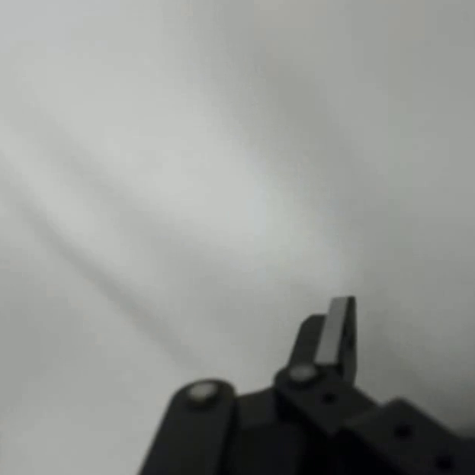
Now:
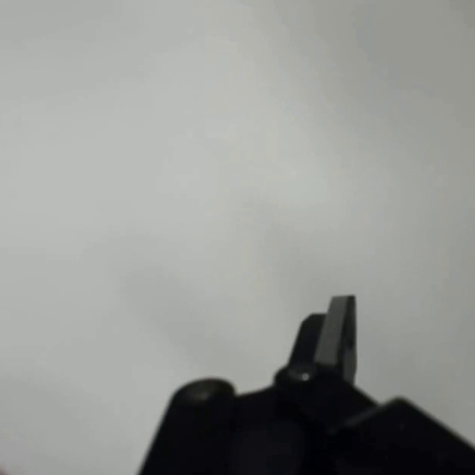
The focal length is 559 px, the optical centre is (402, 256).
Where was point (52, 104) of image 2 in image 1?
out of view
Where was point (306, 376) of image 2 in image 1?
on the gripper
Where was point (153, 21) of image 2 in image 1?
out of view
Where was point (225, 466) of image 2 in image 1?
on the gripper
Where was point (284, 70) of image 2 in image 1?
out of view
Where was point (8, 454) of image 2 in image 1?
out of view
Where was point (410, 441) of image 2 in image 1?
on the gripper
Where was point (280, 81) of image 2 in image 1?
out of view
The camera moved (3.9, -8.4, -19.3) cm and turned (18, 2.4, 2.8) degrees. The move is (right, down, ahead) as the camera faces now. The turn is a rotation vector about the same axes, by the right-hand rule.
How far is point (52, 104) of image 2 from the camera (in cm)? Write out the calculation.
In image 1: out of view, so can't triangulate
Estimated depth ≈ 34.1 cm
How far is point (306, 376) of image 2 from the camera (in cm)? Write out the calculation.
In image 1: it moves with the camera, so can't triangulate
Estimated depth ≈ 11.5 cm
